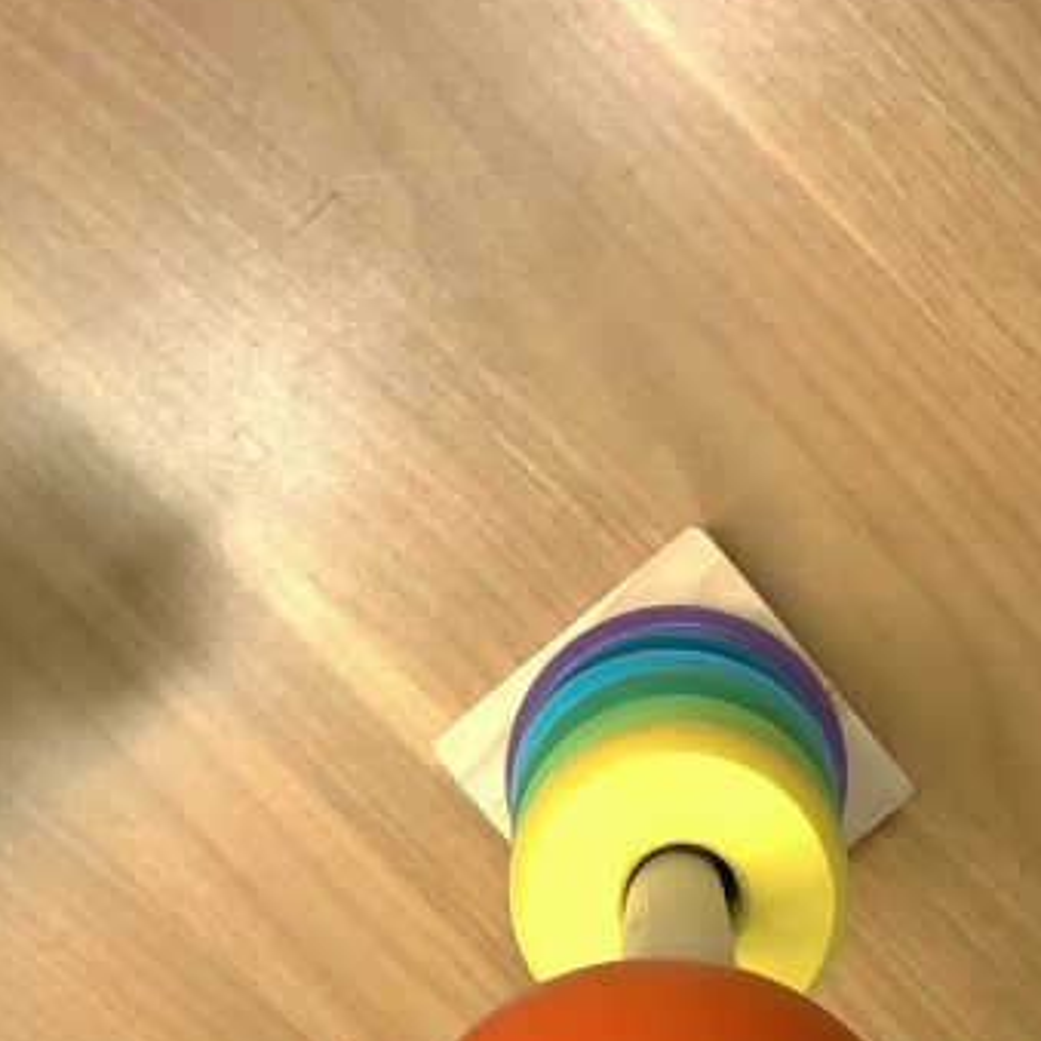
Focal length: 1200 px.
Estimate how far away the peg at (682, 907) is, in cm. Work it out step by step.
Physical size ≈ 1.4 cm
Edges: (624, 907), (729, 907)
Apparent size = 729 - 624 = 105 px
Distance from the camera = focal length × physical size / apparent size = 1200 × 1.4 / 105 = 16.0 cm
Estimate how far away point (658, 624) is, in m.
0.253
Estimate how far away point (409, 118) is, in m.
0.289
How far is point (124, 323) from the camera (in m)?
0.294
